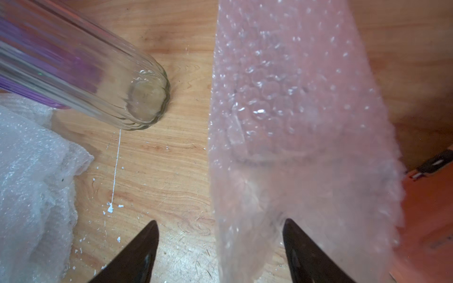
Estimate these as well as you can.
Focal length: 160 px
Measured left/right from the fingertips, the bubble wrap @ <41, 160> sits 13.3 inches to the left.
Ignoring sideways offset, the bubble wrap @ <41, 160> is ahead of the fingertips along the gripper's axis by 7.1 inches.
